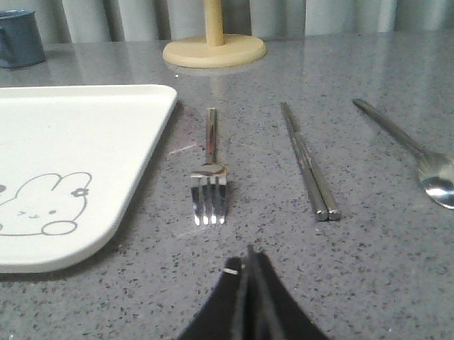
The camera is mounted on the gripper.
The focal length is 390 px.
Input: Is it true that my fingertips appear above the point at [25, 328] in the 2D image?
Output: Yes
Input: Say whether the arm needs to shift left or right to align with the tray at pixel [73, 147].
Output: Left
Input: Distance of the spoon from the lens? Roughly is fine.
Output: About 253 millimetres
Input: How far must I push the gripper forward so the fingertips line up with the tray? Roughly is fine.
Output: About 214 millimetres
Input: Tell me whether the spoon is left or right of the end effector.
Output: Right
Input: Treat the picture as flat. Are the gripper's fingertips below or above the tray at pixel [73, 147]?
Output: Below
